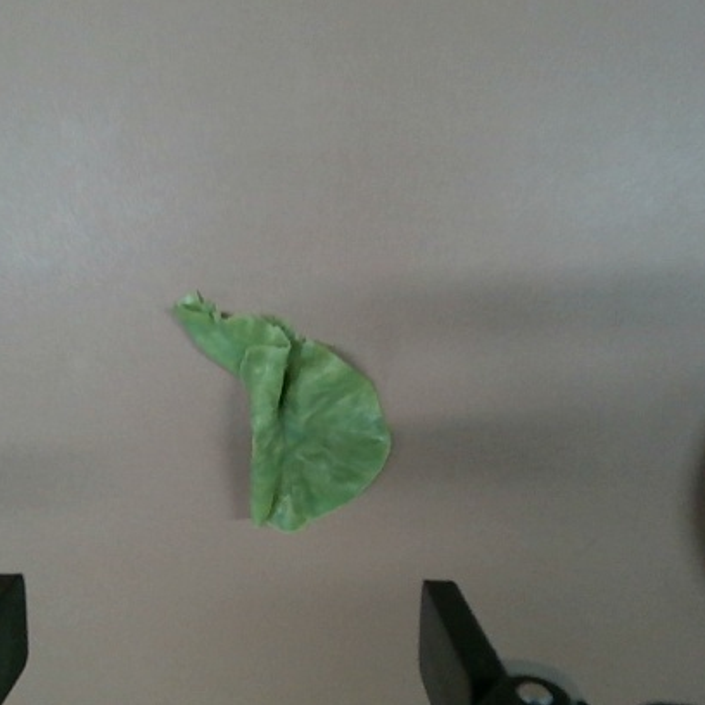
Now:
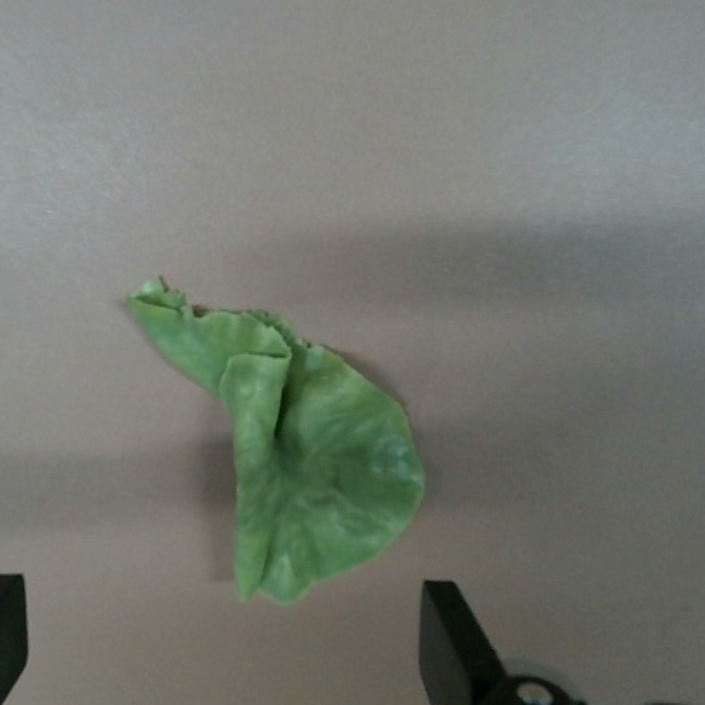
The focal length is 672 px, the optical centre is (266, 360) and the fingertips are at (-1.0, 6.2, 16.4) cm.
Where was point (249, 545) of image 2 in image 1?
[261, 484]
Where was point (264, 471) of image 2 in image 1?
[272, 429]
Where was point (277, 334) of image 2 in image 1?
[281, 331]
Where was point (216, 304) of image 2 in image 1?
[238, 310]
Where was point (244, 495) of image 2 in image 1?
[257, 446]
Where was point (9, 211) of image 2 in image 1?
[91, 246]
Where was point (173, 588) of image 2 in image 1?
[204, 522]
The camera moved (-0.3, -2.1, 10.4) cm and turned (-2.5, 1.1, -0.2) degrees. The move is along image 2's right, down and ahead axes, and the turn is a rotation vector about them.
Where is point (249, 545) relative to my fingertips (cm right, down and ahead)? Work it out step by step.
Same point in image 1: (261, 484)
Lens distortion: small
Corrected for the turn = (261, 484) rotated by (2.5, -1.1, 0.2) degrees = (248, 454)
Disparity in y = 454 - 545 = -91 px
Pixels from centre = 454 - 360 = 94 px
Depth = (focal length × move down - pixels from centre × move ahead) / disparity = (672 × (-2.1) - 94 × 10.4) / (-91) = (-1411.2 - 977.6) / (-91) = -2388.8 / (-91) = 26.3 cm
Right of the camera = (x - centre x) × depth / focal length = (249 - 266) × 26.3 / 672 = -0.7 cm
Down from the camera = (y - centre y) × depth / focal length = (545 - 360) × 26.3 / 672 = 7.2 cm
From the fingertips = (right, down, depth) - fingertips = (-0.7, 7.2, 26.3) - (-1.0, 6.2, 16.4) = (0.3, 1.0, 9.9) cm
Between the fingers? no
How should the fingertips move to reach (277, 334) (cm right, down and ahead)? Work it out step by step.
Same point in image 1: (281, 331)
Lens distortion: small
Corrected for the turn = (281, 331) rotated by (2.5, -1.1, 0.2) degrees = (268, 302)
Disparity in y = 302 - 334 = -32 px
Pixels from centre = 302 - 360 = -58 px
Depth = (focal length × move down - pixels from centre × move ahead) / disparity = (672 × (-2.1) - (-58) × 10.4) / (-32) = (-1411.2 - (-603.2)) / (-32) = -808 / (-32) = 25.2 cm
Right of the camera = (x - centre x) × depth / focal length = (277 - 266) × 25.2 / 672 = 0.4 cm
Down from the camera = (y - centre y) × depth / focal length = (334 - 360) × 25.2 / 672 = -1.0 cm
From the fingertips = (right, down, depth) - fingertips = (0.4, -1.0, 25.2) - (-1.0, 6.2, 16.4) = (1.4, -7.2, 8.8) cm
Between the fingers? no
